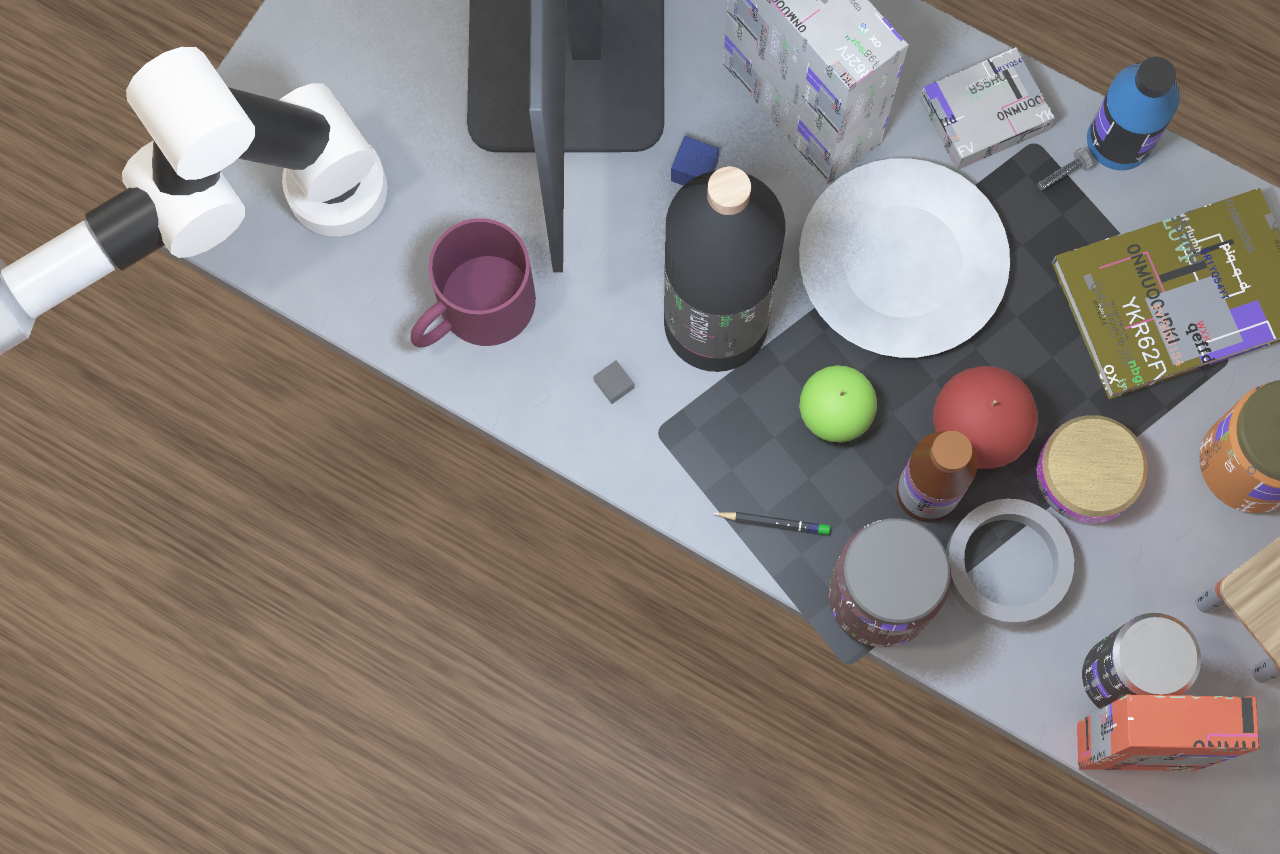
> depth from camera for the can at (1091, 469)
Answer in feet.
The distance from the camera to the can at (1091, 469) is 5 ft.
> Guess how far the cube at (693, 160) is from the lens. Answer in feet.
The camera sees the cube at (693, 160) at a depth of 6 ft.
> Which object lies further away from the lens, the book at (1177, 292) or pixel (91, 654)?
Of the book at (1177, 292) and pixel (91, 654), the more distant from the viewpoint is pixel (91, 654).
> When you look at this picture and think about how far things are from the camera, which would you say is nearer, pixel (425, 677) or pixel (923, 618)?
For pixel (425, 677) versus pixel (923, 618), closer to the camera is pixel (923, 618).
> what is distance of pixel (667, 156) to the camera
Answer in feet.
The depth of pixel (667, 156) is 6 ft.
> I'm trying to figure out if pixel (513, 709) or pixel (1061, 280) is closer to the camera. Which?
Between pixel (1061, 280) and pixel (513, 709), the nearer to the camera turns out to be pixel (1061, 280).
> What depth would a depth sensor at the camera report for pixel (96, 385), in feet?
From the look of it, pixel (96, 385) is 9 ft from the camera.
